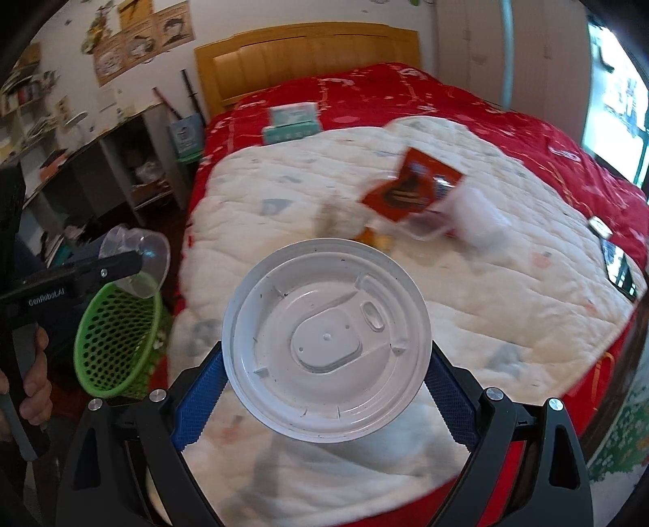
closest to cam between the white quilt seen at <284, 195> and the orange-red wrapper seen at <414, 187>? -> The orange-red wrapper.
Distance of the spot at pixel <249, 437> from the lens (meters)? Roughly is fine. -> Around 0.15 meters.
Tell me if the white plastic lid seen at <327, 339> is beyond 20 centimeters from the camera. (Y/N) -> N.
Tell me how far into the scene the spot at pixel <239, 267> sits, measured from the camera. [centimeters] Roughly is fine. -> Around 25 centimeters.
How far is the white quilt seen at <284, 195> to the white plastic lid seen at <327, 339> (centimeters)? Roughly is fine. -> Around 29 centimeters.
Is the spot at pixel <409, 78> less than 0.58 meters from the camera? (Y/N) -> N.
